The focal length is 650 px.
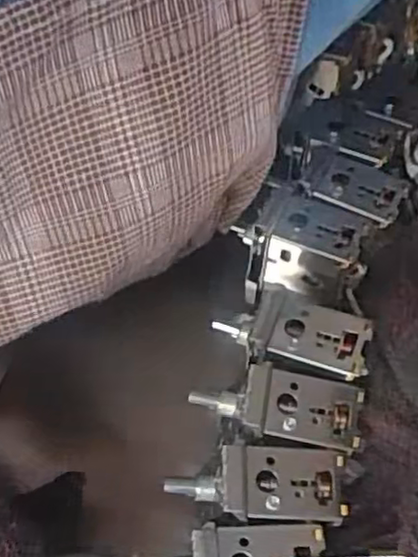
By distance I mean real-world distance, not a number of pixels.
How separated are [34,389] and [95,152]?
160 mm

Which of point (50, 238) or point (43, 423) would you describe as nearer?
point (50, 238)

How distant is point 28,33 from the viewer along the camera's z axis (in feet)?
0.509

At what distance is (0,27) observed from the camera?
149mm

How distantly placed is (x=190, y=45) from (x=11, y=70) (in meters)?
0.051

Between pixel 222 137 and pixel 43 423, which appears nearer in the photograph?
pixel 222 137

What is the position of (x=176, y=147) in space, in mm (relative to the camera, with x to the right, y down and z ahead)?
(-10, -37, 193)

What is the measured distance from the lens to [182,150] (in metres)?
0.195

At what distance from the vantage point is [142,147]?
188 millimetres

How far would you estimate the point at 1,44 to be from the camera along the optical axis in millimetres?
152

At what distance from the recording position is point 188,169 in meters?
0.199

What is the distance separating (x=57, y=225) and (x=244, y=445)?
0.286 feet

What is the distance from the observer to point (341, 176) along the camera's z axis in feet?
0.861

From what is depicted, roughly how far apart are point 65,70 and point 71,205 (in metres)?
0.037

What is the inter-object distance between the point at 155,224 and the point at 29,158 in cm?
4.3

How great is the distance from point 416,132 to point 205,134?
0.101 m

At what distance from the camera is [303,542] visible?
0.624 ft

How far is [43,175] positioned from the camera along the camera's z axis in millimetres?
182

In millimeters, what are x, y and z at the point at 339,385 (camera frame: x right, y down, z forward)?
(41, 35, 217)

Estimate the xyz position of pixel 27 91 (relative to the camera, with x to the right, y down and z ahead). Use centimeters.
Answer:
(-4.6, -4.7, 16.5)
